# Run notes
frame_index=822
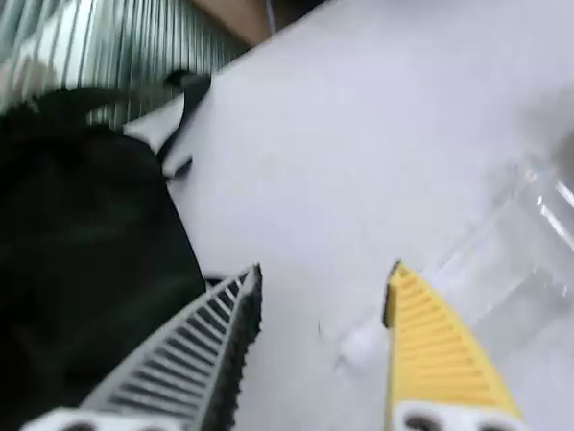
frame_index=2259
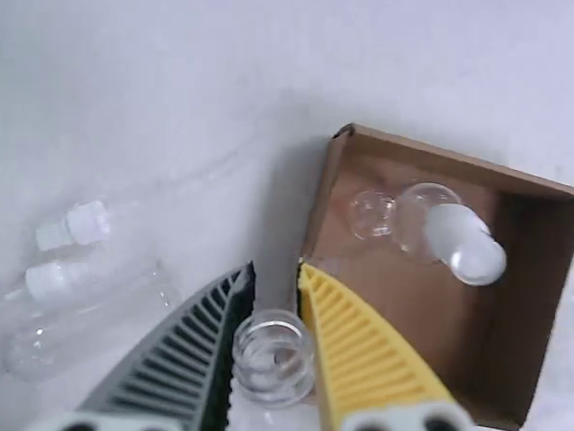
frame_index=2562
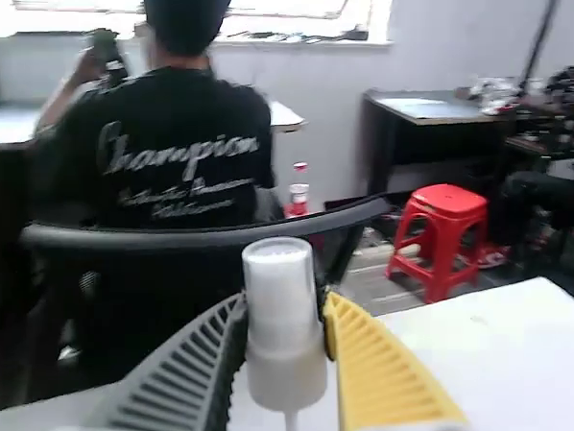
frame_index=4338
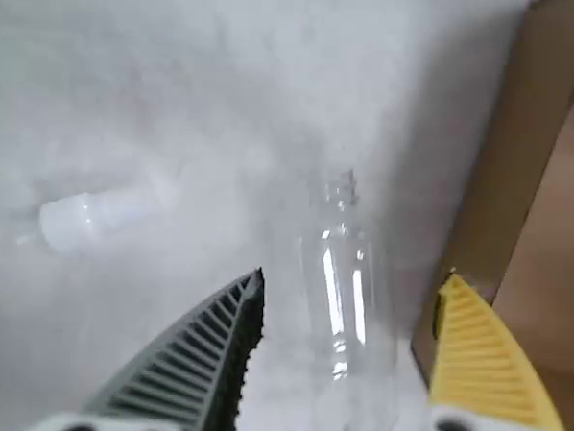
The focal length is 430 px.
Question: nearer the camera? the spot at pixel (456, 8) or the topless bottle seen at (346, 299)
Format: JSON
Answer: {"estimate": "spot at pixel (456, 8)"}

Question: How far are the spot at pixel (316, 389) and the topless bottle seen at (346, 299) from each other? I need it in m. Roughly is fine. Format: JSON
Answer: {"estimate_m": 0.05}

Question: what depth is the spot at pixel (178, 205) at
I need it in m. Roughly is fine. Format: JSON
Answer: {"estimate_m": 0.20}

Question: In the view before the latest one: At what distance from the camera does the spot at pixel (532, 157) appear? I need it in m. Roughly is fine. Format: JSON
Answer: {"estimate_m": 1.95}

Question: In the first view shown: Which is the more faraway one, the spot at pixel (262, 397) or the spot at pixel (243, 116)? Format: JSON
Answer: {"estimate": "spot at pixel (243, 116)"}

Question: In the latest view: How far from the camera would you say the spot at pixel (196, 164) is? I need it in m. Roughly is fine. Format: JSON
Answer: {"estimate_m": 0.19}

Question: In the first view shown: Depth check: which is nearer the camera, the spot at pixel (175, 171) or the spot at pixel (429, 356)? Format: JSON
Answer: {"estimate": "spot at pixel (429, 356)"}

